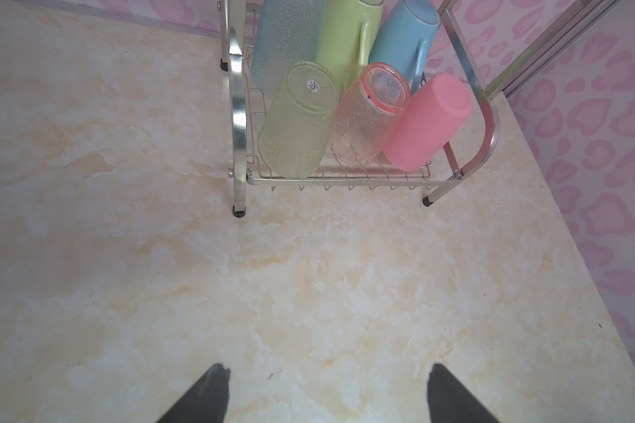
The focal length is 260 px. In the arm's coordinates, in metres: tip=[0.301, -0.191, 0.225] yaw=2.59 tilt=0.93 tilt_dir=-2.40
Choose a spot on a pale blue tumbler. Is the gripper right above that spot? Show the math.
Pale blue tumbler: pixel (290, 24)
Spot straight below the gripper: (254, 362)
Error right in the picture: about -0.010 m, ignoring height (the point only appears right of the landing spot because of the viewpoint)
Error up in the picture: about 0.300 m
Picture right, in the arm's axes = (cos(yaw), sin(yaw)) = (cos(2.59), sin(2.59)) = (-0.852, 0.524)
Picture up, in the arm's axes = (-sin(yaw), cos(yaw)) = (-0.524, -0.852)
Move = error right * picture right + error up * picture up = -0.010 * (-0.852, 0.524) + 0.300 * (-0.524, -0.852) = (-0.149, -0.261) m
Goal = tip + move = (0.301, -0.191) + (-0.149, -0.261) = (0.152, -0.452) m
Length of the move = sqrt((-0.149)^2 + (-0.261)^2) = 0.301 m
Lined up (within 0.02 m)? 0.301 >= 0.02, so no
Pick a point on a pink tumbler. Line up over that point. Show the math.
Pink tumbler: pixel (436, 114)
Spot straight below the gripper: (254, 362)
Error right in the picture: about 0.165 m
Error up in the picture: about 0.242 m
Picture right, in the arm's axes = (cos(yaw), sin(yaw)) = (cos(2.59), sin(2.59)) = (-0.852, 0.524)
Picture up, in the arm's axes = (-sin(yaw), cos(yaw)) = (-0.524, -0.852)
Move = error right * picture right + error up * picture up = 0.165 * (-0.852, 0.524) + 0.242 * (-0.524, -0.852) = (-0.267, -0.120) m
Goal = tip + move = (0.301, -0.191) + (-0.267, -0.120) = (0.034, -0.311) m
Length of the move = sqrt((-0.267)^2 + (-0.120)^2) = 0.293 m
Lined up before moving (within 0.02 m)? 0.293 >= 0.02, so no
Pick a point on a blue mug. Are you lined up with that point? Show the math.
Blue mug: pixel (406, 36)
Spot straight below the gripper: (254, 362)
Error right in the picture: about 0.142 m
Error up in the picture: about 0.365 m
Picture right, in the arm's axes = (cos(yaw), sin(yaw)) = (cos(2.59), sin(2.59)) = (-0.852, 0.524)
Picture up, in the arm's axes = (-sin(yaw), cos(yaw)) = (-0.524, -0.852)
Move = error right * picture right + error up * picture up = 0.142 * (-0.852, 0.524) + 0.365 * (-0.524, -0.852) = (-0.312, -0.237) m
Goal = tip + move = (0.301, -0.191) + (-0.312, -0.237) = (-0.011, -0.428) m
Length of the move = sqrt((-0.312)^2 + (-0.237)^2) = 0.392 m
Lined up (within 0.02 m)? 0.392 >= 0.02, so no
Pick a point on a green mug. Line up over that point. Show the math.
Green mug: pixel (352, 16)
Spot straight below the gripper: (254, 362)
Error right in the picture: about 0.062 m
Error up in the picture: about 0.351 m
Picture right, in the arm's axes = (cos(yaw), sin(yaw)) = (cos(2.59), sin(2.59)) = (-0.852, 0.524)
Picture up, in the arm's axes = (-sin(yaw), cos(yaw)) = (-0.524, -0.852)
Move = error right * picture right + error up * picture up = 0.062 * (-0.852, 0.524) + 0.351 * (-0.524, -0.852) = (-0.237, -0.267) m
Goal = tip + move = (0.301, -0.191) + (-0.237, -0.267) = (0.064, -0.458) m
Length of the move = sqrt((-0.237)^2 + (-0.267)^2) = 0.357 m
Lined up before moving (within 0.02 m)? 0.357 >= 0.02, so no
